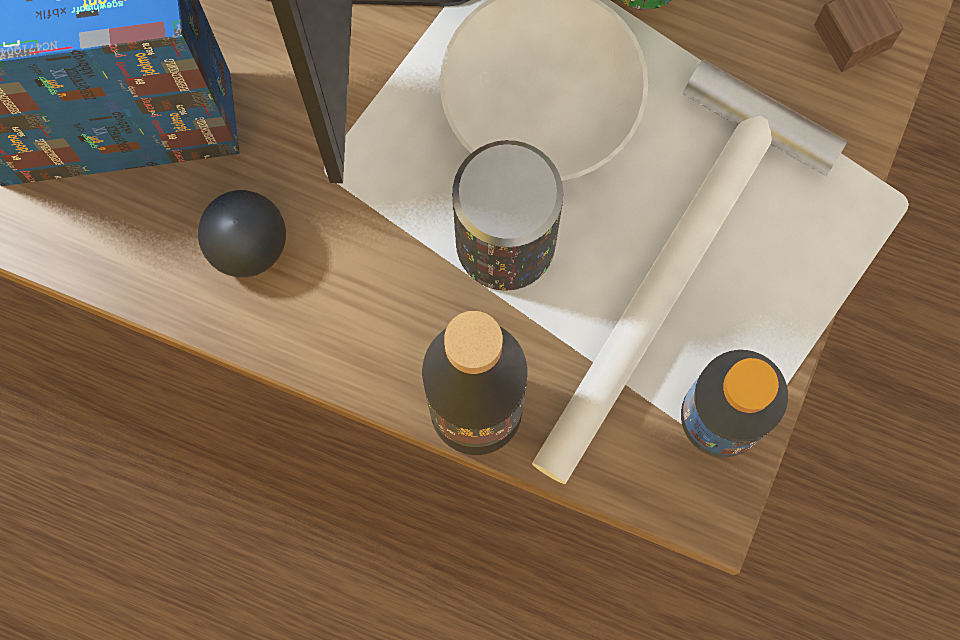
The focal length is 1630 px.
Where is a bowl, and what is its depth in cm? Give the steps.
Pixel: (546, 80)
Endpoints: (440, 90), (647, 90)
Size in pixels = 647 - 440 = 207 px
True size ≈ 13.6 cm
Depth = focal length × true size / size in pixels = 1630 × 13.6 / 207 = 107.1 cm
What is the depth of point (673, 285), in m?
1.055
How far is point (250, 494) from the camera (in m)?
1.659
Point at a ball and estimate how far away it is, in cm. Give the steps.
Pixel: (241, 233)
Endpoints: (198, 233), (285, 233)
Size in pixels = 285 - 198 = 87 px
True size ≈ 5.5 cm
Depth = focal length × true size / size in pixels = 1630 × 5.5 / 87 = 103.0 cm
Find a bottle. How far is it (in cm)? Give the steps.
Pixel: (734, 403)
Endpoints: (702, 372), (765, 435)
Size in pixels = √((765 - 702)² + (435 - 372)²) = 89 px
True size ≈ 5.3 cm
Depth = focal length × true size / size in pixels = 1630 × 5.3 / 89 = 97.1 cm
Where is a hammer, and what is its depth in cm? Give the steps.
Pixel: (685, 248)
Endpoints: (557, 480), (774, 100)
Size in pixels = √((774 - 557)² + (480 - 100)²) = 438 px
True size ≈ 29.0 cm
Depth = focal length × true size / size in pixels = 1630 × 29.0 / 438 = 107.9 cm
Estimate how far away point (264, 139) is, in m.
1.103
